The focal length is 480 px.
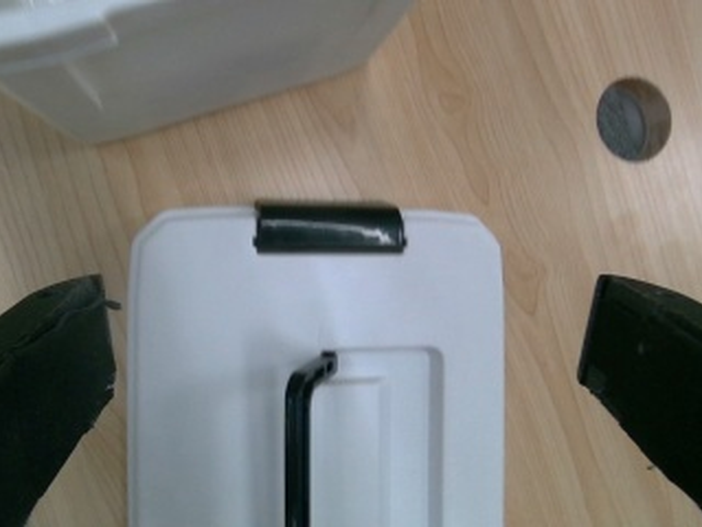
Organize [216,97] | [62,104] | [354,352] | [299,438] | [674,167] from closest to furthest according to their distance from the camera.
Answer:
[62,104], [299,438], [216,97], [354,352], [674,167]

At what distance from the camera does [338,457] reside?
0.223 metres

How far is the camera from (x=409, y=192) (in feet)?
0.839

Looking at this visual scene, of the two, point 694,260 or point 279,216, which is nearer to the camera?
point 279,216

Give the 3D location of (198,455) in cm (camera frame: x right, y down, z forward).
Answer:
(-6.9, 8.7, 20.9)

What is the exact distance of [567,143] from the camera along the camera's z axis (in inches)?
11.00

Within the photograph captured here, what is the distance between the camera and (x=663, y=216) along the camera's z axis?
0.295 meters

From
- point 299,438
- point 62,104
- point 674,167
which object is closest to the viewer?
point 62,104

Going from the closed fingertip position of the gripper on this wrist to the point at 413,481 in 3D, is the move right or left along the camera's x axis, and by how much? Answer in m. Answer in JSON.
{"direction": "right", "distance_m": 0.032}

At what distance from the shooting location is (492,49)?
0.879ft

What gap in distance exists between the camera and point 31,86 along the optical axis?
0.427ft

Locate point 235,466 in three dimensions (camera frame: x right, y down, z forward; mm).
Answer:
(-53, 92, 213)

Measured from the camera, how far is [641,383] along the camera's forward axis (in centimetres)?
8.0

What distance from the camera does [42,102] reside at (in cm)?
14.6

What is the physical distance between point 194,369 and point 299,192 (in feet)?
0.329

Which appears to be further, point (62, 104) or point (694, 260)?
point (694, 260)

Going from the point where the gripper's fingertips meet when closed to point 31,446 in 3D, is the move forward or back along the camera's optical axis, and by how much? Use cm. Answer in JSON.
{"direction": "back", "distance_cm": 5.1}

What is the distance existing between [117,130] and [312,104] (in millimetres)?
96

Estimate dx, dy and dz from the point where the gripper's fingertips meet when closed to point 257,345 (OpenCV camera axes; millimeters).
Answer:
(-41, 31, 101)

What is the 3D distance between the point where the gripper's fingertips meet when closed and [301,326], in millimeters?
110

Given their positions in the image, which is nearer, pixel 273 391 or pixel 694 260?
pixel 273 391

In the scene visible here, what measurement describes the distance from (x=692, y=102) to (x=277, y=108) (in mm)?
246

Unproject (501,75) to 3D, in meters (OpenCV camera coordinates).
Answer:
(0.081, -0.103, 0.269)

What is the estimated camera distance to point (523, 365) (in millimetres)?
273

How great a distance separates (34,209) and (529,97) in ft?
0.865

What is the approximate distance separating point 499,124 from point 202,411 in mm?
213

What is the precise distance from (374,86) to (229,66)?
95 mm
